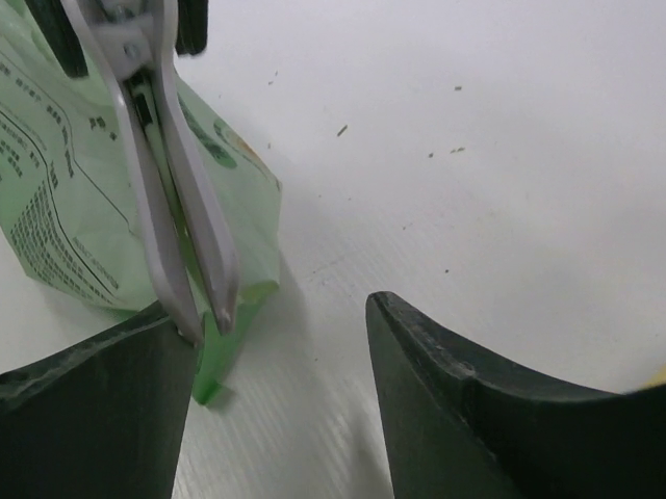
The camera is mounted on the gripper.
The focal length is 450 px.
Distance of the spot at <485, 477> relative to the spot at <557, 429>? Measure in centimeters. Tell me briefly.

Best guess: 2.1 cm.

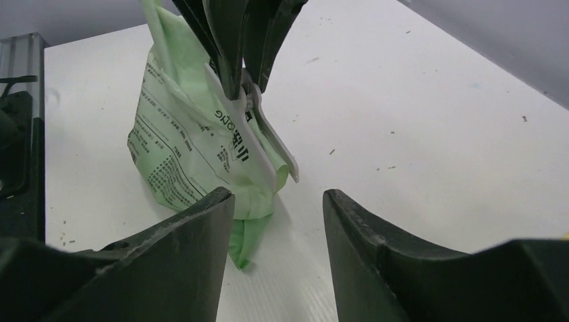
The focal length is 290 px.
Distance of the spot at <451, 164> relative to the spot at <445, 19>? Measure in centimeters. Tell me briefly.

Best guess: 36.9 cm.

